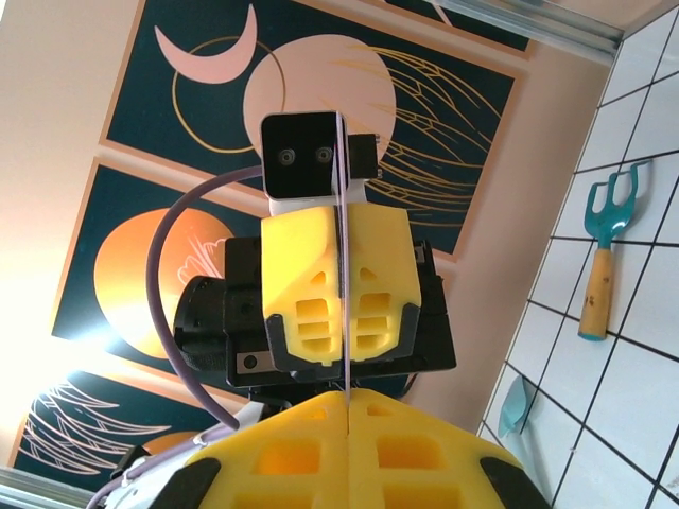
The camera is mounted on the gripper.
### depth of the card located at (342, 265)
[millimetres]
112 mm

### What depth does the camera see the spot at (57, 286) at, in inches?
27.5 in

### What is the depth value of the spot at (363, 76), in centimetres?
68.5 cm

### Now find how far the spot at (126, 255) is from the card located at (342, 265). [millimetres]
682 mm

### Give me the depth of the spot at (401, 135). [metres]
0.693 m

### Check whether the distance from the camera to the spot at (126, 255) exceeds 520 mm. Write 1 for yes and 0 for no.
1

